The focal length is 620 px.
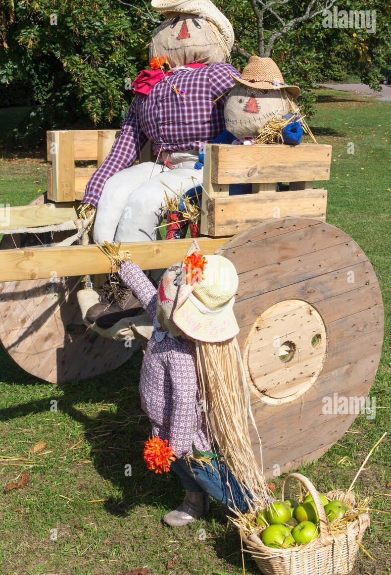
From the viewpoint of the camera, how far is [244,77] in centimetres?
324

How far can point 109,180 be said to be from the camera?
146 inches

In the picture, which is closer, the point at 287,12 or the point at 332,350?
the point at 332,350

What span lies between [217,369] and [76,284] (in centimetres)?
189

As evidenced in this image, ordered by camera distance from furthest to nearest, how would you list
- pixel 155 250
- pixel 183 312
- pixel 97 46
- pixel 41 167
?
pixel 41 167, pixel 97 46, pixel 155 250, pixel 183 312

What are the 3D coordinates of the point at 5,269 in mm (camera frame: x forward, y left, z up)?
(2633, 803, 77)

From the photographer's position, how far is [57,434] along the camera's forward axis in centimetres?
390

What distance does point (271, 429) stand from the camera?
3.14 meters

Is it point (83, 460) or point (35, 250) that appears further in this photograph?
point (83, 460)

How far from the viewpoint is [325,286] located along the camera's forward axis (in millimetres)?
3208

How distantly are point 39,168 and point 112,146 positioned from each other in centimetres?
1055

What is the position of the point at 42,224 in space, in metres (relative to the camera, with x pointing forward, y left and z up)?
(4.21, 1.03, 0.42)

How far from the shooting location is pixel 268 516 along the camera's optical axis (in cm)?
269

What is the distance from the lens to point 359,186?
38.4 feet

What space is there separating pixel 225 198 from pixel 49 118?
1278 cm

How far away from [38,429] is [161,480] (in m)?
1.00

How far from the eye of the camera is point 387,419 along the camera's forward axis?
3995 millimetres

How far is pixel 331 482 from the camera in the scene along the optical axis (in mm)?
3352

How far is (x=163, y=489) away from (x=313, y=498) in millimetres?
1074

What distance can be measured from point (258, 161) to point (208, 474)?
1484mm

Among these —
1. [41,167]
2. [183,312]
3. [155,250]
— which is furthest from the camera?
[41,167]

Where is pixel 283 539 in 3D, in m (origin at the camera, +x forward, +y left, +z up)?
(2.58, -0.37, -1.06)

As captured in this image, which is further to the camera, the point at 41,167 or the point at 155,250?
the point at 41,167
